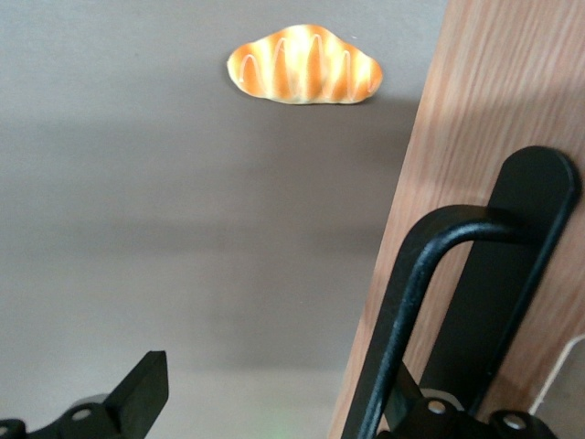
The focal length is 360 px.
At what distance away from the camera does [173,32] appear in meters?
0.30

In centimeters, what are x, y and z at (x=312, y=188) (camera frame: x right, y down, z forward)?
(1.7, -3.7, 36.7)

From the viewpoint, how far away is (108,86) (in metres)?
0.31

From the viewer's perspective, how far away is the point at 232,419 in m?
0.48

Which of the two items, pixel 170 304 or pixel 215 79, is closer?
pixel 215 79

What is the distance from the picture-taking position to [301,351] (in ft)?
1.47

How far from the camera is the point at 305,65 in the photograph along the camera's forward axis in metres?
0.29

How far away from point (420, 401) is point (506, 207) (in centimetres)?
6.7

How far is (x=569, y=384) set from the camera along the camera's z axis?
0.335 feet

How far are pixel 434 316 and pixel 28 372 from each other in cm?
48.6

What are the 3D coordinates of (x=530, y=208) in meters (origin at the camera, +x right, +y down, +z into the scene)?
(0.071, -0.005, 0.107)

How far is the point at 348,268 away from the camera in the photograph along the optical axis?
407 mm

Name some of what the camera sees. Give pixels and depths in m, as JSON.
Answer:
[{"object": "handle", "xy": [411, 302], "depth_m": 0.106}, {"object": "bread roll", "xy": [305, 64], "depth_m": 0.289}]

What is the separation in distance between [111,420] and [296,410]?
0.43 metres

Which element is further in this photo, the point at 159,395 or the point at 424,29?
the point at 424,29

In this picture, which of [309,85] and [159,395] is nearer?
[159,395]

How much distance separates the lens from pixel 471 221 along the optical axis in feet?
0.34

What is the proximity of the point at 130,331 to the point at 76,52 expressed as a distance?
29.4cm
